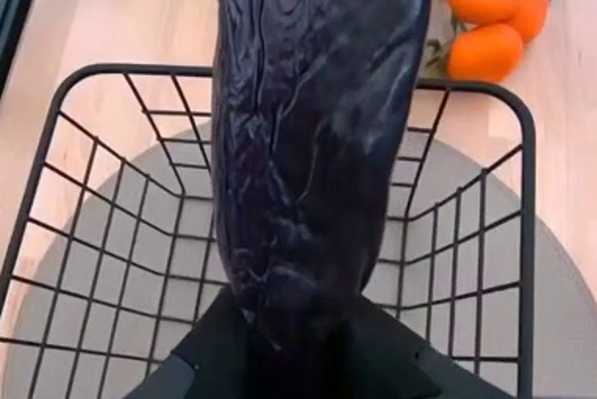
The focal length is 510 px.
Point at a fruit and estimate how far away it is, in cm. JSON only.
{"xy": [488, 47], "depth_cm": 32.1}
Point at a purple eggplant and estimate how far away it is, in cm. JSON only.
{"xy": [324, 3], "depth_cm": 6.6}
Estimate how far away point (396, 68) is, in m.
0.068
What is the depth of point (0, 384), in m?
0.352
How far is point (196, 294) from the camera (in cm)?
34.3
